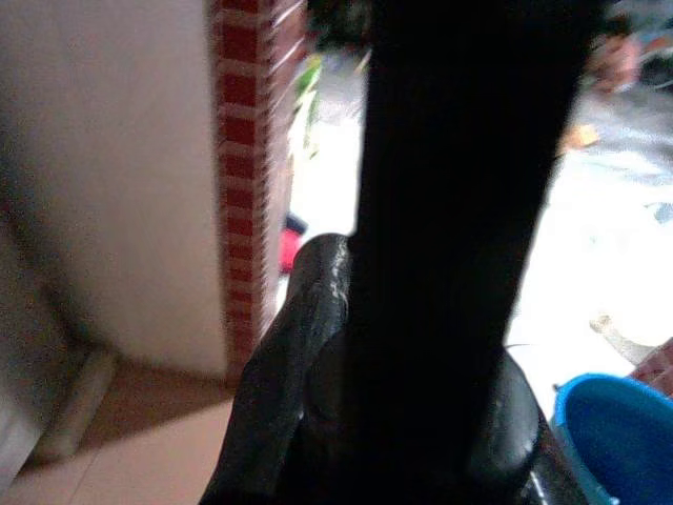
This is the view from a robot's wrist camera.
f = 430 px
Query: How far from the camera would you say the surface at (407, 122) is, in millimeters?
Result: 49 millimeters.
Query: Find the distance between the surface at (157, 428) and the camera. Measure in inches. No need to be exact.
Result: 33 inches.
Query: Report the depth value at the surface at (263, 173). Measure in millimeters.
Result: 553 millimeters.
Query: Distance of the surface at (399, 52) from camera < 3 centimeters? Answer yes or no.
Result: No.
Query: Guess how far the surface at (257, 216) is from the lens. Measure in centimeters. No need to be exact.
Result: 60 centimeters.
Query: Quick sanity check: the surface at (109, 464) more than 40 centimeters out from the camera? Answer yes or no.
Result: Yes.
